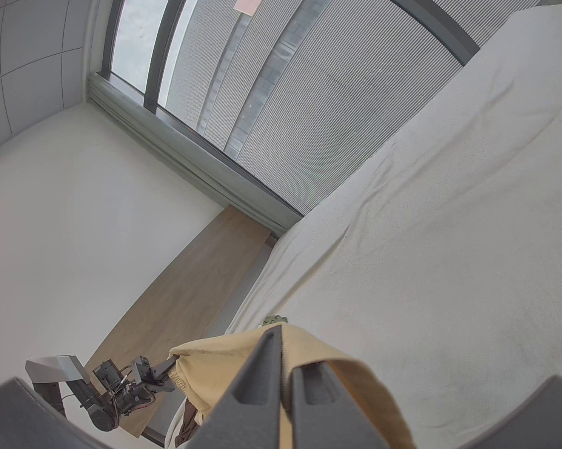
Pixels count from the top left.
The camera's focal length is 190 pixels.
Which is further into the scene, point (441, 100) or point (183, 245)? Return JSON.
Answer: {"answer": "point (183, 245)"}
